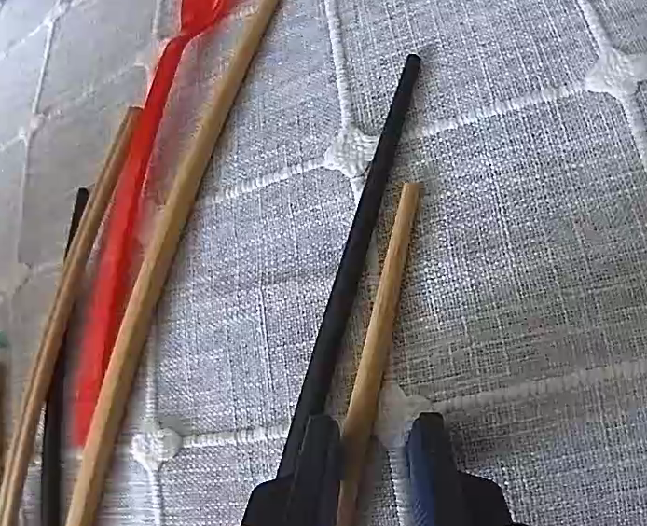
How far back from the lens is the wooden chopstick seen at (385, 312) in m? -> 0.131
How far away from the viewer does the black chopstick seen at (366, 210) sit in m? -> 0.140
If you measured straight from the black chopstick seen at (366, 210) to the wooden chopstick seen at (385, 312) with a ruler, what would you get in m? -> 0.026
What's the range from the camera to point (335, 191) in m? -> 0.149
